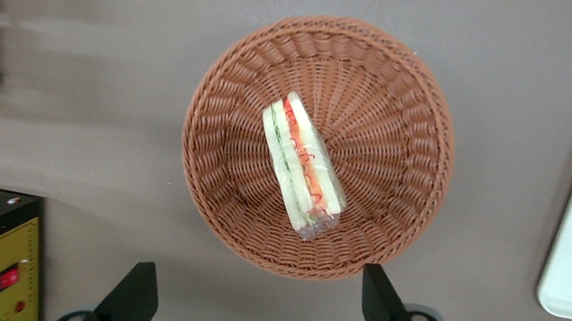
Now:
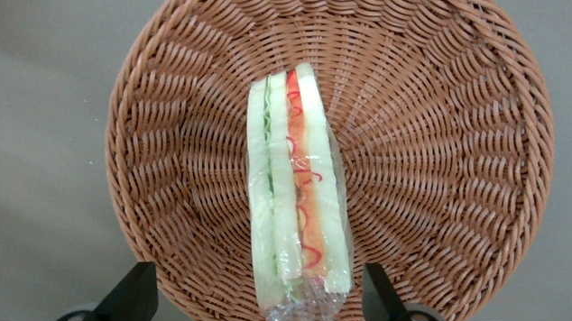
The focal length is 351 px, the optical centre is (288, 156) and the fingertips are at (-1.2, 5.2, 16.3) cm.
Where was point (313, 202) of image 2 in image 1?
[312, 170]
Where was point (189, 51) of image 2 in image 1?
[221, 100]
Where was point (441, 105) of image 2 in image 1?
[382, 97]
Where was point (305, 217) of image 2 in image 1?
[309, 179]
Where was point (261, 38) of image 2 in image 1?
[262, 81]
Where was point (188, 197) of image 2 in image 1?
[236, 191]
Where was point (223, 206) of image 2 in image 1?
[260, 192]
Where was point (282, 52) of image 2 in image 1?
[277, 87]
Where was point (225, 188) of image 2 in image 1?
[259, 180]
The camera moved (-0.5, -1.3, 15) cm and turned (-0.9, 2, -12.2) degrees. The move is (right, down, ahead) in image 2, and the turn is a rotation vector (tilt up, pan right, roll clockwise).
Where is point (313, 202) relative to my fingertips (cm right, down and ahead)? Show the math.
Match in image 1: (312, 170)
Lens distortion: small
With the camera's turn undone = (312, 170) rotated by (0.9, -2, 12.2) degrees = (297, 168)
Disparity in y = 168 - 202 = -34 px
Pixels from centre = 168 - 156 = 12 px
Depth = (focal length * move down - pixels from centre * move ahead) / disparity = (351 * (-1.3) - 12 * 15) / (-34) = (-456.3 - 180) / (-34) = -636.3 / (-34) = 18.7 cm
Right of the camera = (x - centre x) * depth / focal length = (313 - 288) * 18.7 / 351 = 1.3 cm
Down from the camera = (y - centre y) * depth / focal length = (202 - 156) * 18.7 / 351 = 2.5 cm
From the fingertips = (right, down, depth) - fingertips = (1.3, 2.5, 18.7) - (-1.2, 5.2, 16.3) = (2.5, -2.7, 2.4) cm
Between the fingers? no
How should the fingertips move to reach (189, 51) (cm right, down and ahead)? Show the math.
Match in image 1: (221, 100)
Lens distortion: small
With the camera's turn undone = (221, 100) rotated by (0.9, -2, 12.2) degrees = (222, 80)
Disparity in x = 222 - 189 = 33 px
Pixels from centre = 222 - 288 = -66 px
Depth = (focal length * move right - pixels from centre * move ahead) / disparity = (351 * (-0.5) - (-66) * 15) / 33 = (-175.5 - (-990)) / 33 = 814.5 / 33 = 24.7 cm
Right of the camera = (x - centre x) * depth / focal length = (189 - 288) * 24.7 / 351 = -7.0 cm
Down from the camera = (y - centre y) * depth / focal length = (51 - 156) * 24.7 / 351 = -7.4 cm
From the fingertips = (right, down, depth) - fingertips = (-7.0, -7.4, 24.7) - (-1.2, 5.2, 16.3) = (-5.8, -12.6, 8.4) cm
Between the fingers? no
